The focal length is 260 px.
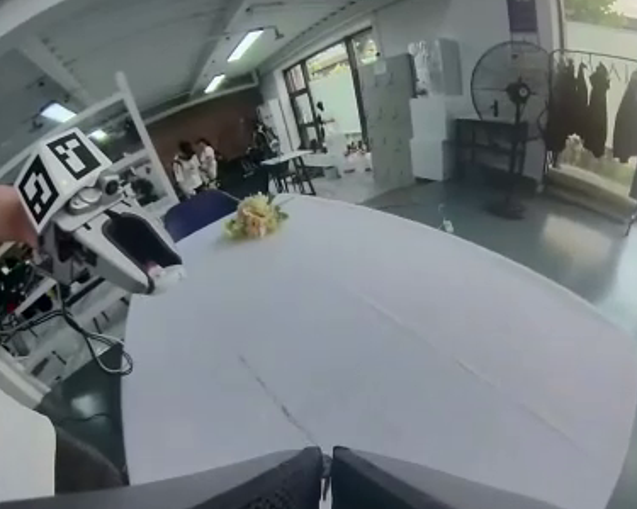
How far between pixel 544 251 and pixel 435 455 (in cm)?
211.6

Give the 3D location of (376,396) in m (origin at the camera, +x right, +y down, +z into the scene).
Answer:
(0.067, 0.159, 0.255)

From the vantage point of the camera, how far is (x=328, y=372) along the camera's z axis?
300 mm

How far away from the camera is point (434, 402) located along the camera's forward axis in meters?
0.230

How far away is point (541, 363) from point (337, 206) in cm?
66.8

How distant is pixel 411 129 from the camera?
10.741 feet

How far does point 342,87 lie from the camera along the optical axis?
4.671 metres

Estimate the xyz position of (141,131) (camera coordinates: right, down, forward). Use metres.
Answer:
(-1.194, -0.905, 1.580)

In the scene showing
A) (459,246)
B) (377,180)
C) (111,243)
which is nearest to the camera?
(111,243)

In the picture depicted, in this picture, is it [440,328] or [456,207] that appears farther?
[456,207]

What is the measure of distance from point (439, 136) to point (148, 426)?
3610 mm

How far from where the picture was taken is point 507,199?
7.240ft

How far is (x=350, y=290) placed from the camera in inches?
17.07

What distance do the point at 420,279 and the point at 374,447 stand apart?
0.289 metres

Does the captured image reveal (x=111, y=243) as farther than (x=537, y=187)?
No

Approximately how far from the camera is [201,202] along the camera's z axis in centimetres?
123.5

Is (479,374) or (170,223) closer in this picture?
(479,374)

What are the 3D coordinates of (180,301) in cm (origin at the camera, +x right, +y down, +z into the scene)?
(-32.5, 9.8, 55.9)

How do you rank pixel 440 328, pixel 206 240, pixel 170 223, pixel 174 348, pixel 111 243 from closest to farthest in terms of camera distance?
pixel 111 243 < pixel 440 328 < pixel 174 348 < pixel 206 240 < pixel 170 223

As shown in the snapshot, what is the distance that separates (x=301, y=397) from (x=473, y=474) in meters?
0.209

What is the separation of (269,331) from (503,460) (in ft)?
1.176

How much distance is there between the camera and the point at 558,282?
129.1cm

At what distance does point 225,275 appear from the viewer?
601 millimetres
